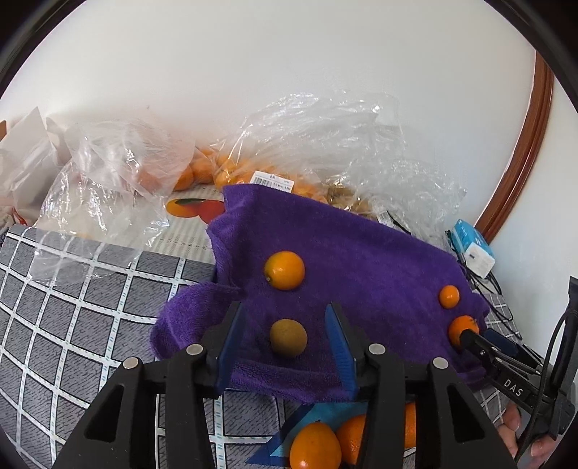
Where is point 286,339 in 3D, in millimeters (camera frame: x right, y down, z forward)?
(1, 58, 138)

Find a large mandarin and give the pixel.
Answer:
(460,330)

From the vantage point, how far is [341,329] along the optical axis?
0.295ft

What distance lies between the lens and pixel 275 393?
0.396 ft

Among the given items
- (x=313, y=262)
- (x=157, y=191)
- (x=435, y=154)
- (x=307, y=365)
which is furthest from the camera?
(x=435, y=154)

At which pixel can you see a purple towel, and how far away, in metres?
(361, 263), 0.253 metres

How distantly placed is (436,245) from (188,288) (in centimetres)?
42.3

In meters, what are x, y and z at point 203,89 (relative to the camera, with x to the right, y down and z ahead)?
(-0.131, -0.259, 0.269)

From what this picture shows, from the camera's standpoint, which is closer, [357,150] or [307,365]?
[307,365]

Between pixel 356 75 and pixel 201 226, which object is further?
pixel 356 75

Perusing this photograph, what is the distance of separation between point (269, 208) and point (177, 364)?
0.201m

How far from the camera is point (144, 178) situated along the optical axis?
187 millimetres

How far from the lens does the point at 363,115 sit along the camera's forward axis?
9.21 inches

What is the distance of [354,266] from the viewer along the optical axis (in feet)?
0.804

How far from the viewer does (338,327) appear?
9.2 cm

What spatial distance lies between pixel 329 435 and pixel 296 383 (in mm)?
43

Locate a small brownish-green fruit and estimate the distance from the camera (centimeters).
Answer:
(288, 338), 13.8 centimeters

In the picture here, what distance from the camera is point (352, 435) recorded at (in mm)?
97

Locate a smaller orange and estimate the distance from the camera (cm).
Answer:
(449, 296), 22.7 cm

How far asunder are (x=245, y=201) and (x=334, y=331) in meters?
0.166

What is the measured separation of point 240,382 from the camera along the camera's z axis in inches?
4.50
